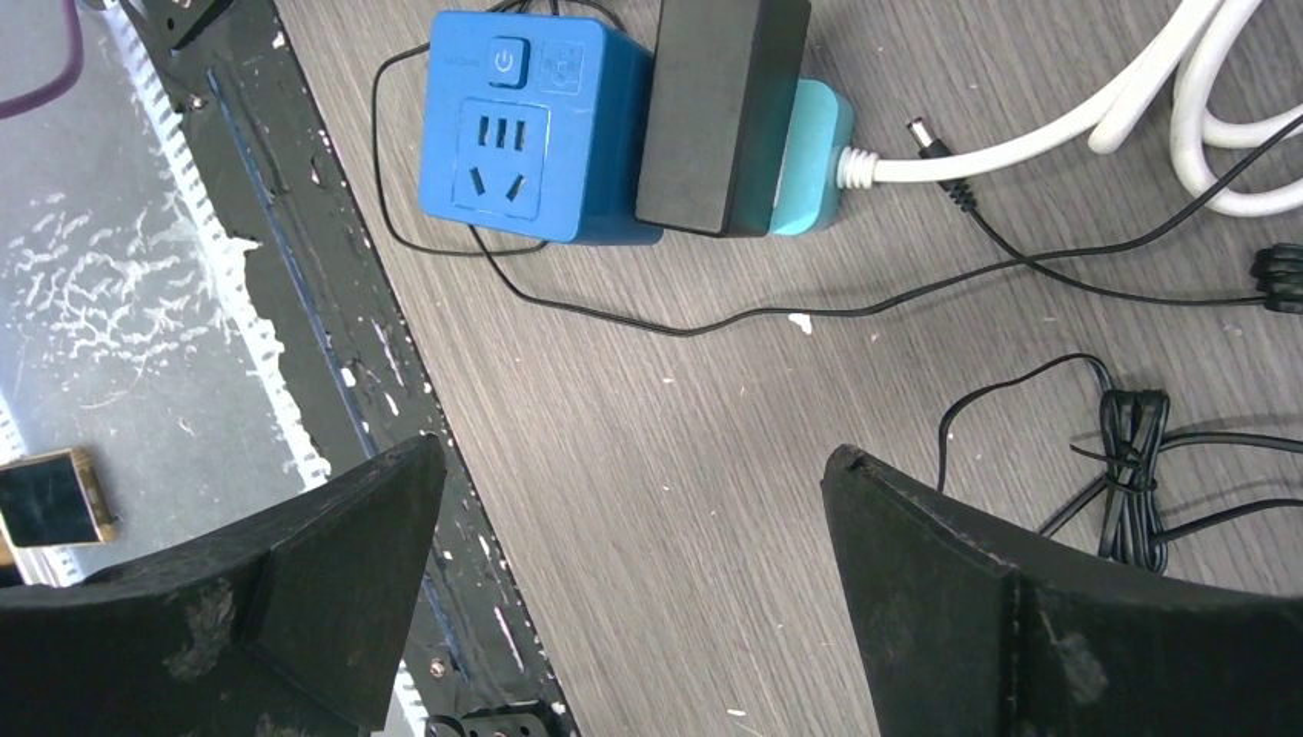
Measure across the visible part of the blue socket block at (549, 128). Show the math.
Real size ≈ 6.5 cm
Edges: (424, 119), (643, 135)
Apparent size = sqrt((643 - 424)^2 + (135 - 119)^2) = 220 px
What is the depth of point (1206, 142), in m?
0.19
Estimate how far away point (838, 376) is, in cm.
25.3
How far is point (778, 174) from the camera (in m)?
0.21
